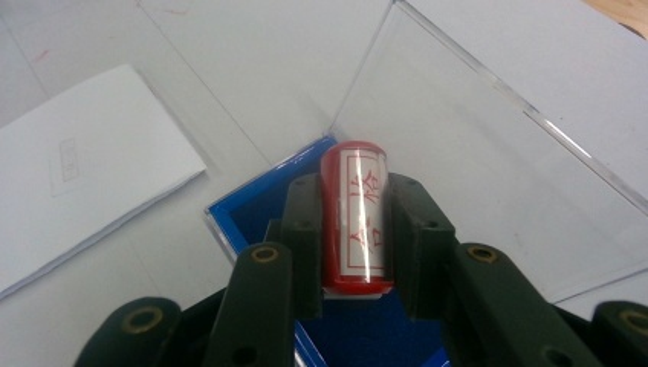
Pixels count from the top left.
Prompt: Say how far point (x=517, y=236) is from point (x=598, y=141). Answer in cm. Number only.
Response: 9.9

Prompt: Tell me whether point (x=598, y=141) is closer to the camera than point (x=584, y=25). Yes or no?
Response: yes

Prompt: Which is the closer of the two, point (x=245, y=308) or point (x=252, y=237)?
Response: point (x=245, y=308)

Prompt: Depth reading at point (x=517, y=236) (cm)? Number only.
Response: 19.4

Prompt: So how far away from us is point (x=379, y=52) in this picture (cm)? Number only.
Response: 25.3

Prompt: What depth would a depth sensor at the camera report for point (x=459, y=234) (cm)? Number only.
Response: 19.4

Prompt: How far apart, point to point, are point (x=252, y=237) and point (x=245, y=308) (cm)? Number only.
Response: 12.1

